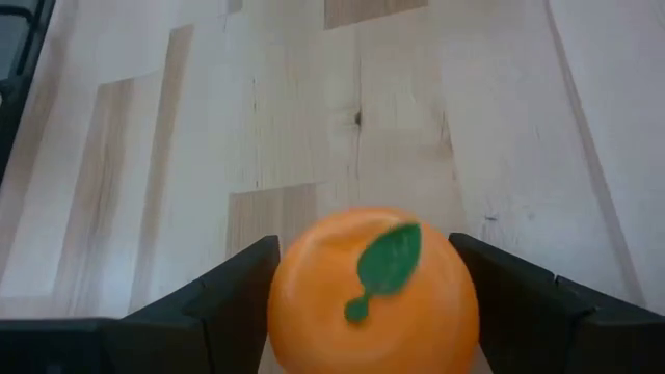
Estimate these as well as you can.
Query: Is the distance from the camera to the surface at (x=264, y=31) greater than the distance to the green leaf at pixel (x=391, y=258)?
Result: Yes.
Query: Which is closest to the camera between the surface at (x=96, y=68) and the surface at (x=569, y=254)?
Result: The surface at (x=569, y=254).
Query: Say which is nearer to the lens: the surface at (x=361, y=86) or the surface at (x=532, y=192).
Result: The surface at (x=532, y=192).
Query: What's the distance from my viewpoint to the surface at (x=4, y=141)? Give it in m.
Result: 0.166 metres.
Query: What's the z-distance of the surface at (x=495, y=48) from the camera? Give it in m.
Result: 0.115 metres.
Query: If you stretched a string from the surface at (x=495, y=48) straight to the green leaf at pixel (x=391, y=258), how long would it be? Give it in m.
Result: 0.086 metres.
